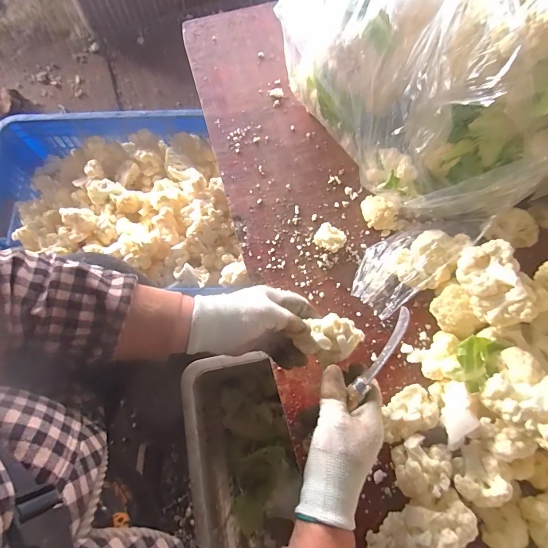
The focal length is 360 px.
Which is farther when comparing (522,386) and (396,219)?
(396,219)

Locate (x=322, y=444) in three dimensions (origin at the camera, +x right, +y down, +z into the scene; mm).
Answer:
(44, 153, 319)

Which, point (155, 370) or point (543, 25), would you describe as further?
point (155, 370)

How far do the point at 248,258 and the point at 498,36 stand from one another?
0.353m

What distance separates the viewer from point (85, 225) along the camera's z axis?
61.7 cm

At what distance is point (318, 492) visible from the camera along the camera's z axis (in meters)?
0.306

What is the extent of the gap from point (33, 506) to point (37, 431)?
60 mm

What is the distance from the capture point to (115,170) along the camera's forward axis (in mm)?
687

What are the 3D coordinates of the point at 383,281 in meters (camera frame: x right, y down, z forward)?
(0.143, 0.010, 0.464)

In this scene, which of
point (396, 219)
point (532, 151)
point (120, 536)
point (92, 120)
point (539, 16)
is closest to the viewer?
point (120, 536)

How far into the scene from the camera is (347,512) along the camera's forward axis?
0.991 ft

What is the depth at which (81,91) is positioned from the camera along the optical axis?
1.076 meters

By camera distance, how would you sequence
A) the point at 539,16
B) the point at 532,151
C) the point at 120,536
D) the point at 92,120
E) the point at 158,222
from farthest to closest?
the point at 92,120, the point at 158,222, the point at 532,151, the point at 539,16, the point at 120,536

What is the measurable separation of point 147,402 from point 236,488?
26.4cm

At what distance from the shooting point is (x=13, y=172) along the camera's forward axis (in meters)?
0.690

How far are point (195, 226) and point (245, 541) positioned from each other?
1.904 ft

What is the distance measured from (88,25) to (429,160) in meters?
1.251

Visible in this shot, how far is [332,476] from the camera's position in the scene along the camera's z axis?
306mm

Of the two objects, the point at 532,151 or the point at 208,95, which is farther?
the point at 208,95

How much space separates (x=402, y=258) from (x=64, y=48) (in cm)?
131.6

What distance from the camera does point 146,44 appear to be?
117.3 cm

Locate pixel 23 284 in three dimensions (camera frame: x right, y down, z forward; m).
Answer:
(-0.211, 0.009, 0.299)

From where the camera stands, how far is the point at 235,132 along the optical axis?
56.1 centimetres
